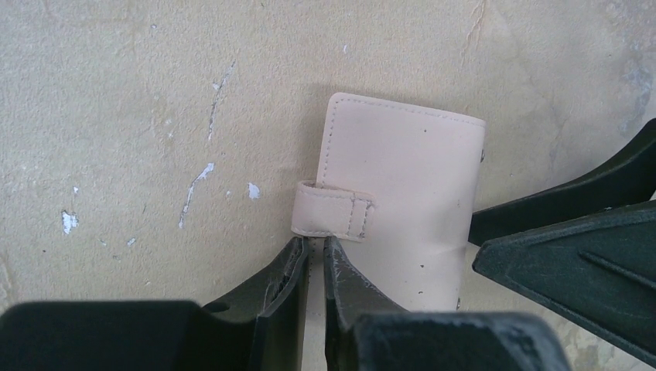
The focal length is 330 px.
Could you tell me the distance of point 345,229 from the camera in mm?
143

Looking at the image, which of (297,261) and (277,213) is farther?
(277,213)

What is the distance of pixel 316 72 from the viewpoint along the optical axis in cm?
15.6

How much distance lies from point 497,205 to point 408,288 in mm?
87

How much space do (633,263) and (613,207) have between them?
0.222 ft

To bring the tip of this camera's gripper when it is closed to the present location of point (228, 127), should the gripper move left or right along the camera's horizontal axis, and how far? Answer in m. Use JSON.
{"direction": "left", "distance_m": 0.038}

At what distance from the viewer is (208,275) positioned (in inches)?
5.71

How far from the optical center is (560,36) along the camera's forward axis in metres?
0.206

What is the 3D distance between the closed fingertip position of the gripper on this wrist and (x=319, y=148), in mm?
46

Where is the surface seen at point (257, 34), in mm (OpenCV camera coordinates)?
(-34, -68, 146)

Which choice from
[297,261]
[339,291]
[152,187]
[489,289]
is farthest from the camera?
[489,289]

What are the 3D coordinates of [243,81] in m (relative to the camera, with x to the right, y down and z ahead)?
(-0.039, -0.047, 0.145)

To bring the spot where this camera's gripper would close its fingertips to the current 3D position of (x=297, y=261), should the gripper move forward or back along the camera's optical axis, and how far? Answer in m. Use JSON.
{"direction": "back", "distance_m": 0.037}

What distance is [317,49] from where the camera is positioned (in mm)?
156

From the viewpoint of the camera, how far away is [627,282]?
114mm

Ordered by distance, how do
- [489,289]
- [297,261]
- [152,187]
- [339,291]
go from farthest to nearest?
[489,289] → [152,187] → [297,261] → [339,291]

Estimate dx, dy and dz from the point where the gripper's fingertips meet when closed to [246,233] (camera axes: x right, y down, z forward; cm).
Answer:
(-3.1, -0.5, 0.1)

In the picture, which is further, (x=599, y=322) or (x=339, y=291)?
(x=599, y=322)

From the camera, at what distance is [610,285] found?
0.116m

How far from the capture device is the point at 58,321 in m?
0.031

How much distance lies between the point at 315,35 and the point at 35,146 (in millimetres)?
121

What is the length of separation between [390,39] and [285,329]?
0.483 ft

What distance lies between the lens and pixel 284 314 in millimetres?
75

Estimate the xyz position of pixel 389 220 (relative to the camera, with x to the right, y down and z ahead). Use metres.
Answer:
(0.025, 0.014, 0.145)

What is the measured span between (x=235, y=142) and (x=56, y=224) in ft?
0.244

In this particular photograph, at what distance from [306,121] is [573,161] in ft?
0.596

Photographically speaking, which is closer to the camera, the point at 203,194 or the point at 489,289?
the point at 203,194
